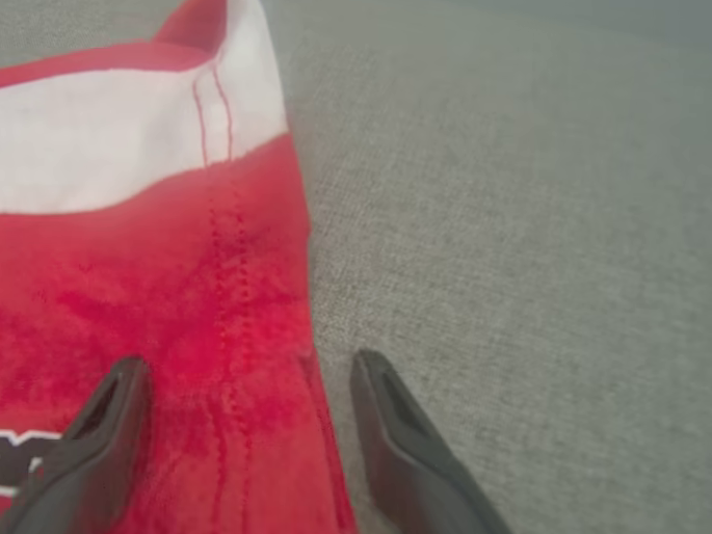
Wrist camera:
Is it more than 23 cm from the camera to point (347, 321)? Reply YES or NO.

NO

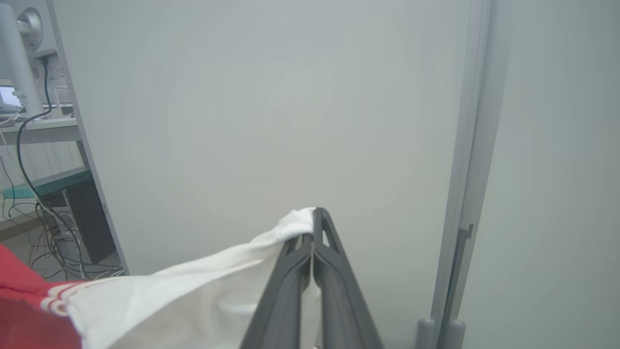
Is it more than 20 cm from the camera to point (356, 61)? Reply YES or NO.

YES

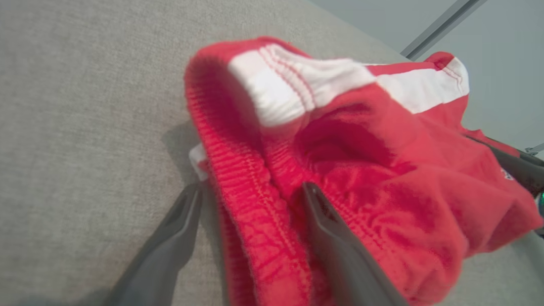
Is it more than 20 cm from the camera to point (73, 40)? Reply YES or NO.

NO

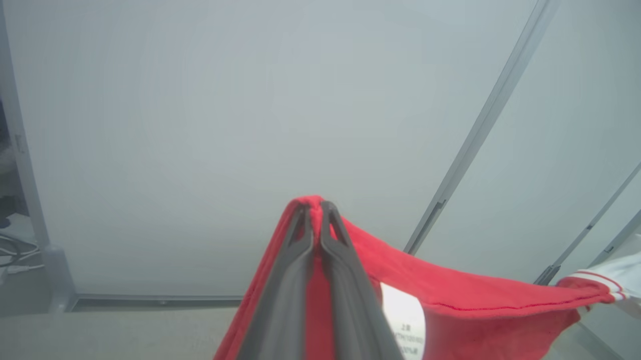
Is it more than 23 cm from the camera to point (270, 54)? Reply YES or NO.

YES

